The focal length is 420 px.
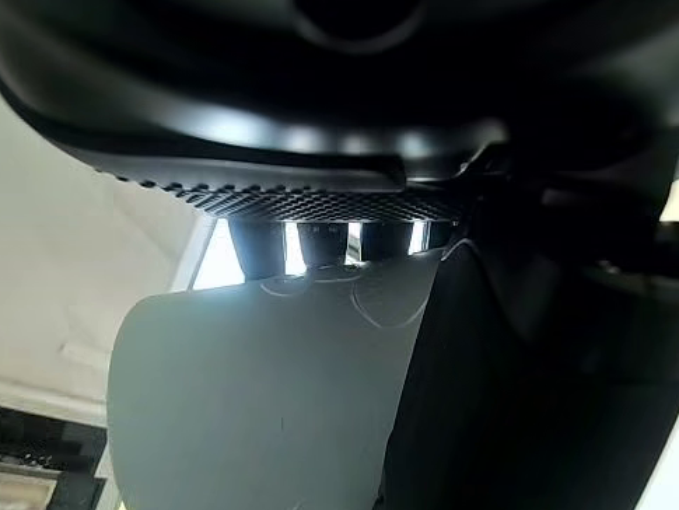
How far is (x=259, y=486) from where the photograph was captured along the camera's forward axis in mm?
97

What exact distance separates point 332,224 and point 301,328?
2.9cm

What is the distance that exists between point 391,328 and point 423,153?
0.169ft

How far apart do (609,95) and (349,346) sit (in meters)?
0.071

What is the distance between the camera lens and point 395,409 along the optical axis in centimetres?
9.5

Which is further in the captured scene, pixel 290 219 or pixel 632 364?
pixel 290 219

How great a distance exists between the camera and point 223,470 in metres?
0.098

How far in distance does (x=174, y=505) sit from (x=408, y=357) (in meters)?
0.067

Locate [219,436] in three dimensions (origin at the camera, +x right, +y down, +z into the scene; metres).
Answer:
(-0.029, 0.044, 0.100)

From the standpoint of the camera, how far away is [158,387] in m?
0.108

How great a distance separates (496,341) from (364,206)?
0.116 feet

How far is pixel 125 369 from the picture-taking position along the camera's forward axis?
0.372ft

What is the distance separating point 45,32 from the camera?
52 mm

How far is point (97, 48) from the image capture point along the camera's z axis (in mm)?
53

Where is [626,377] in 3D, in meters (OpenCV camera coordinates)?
(0.044, 0.019, 0.061)

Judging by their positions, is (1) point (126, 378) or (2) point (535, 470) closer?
(2) point (535, 470)

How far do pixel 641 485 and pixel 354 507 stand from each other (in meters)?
0.061

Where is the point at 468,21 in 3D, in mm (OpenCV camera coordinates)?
(15, -27, 52)

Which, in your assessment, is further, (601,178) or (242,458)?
(242,458)

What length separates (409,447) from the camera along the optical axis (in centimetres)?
8.1

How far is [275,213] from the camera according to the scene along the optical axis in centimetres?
9.5
